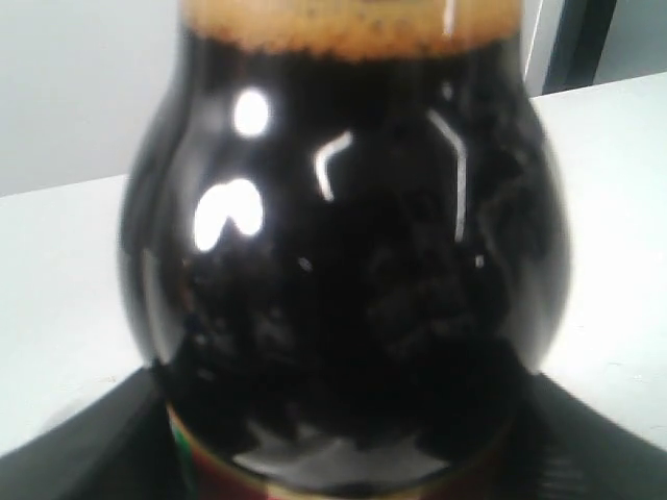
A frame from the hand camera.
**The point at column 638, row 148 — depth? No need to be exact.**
approx. 0.46 m

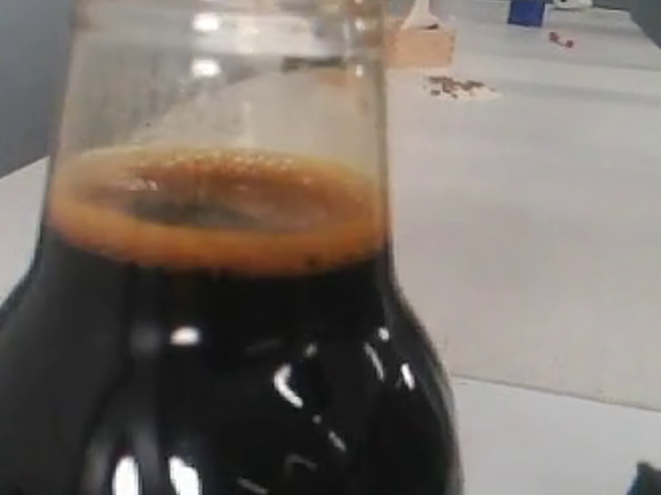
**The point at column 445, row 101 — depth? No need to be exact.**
approx. 1.24 m

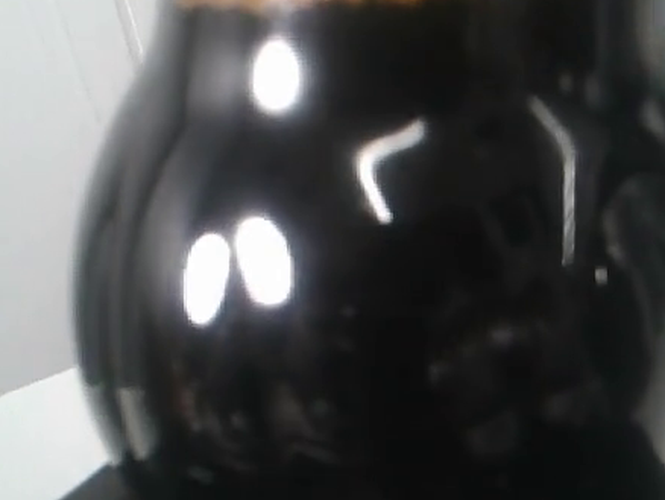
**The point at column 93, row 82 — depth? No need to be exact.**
approx. 0.75 m

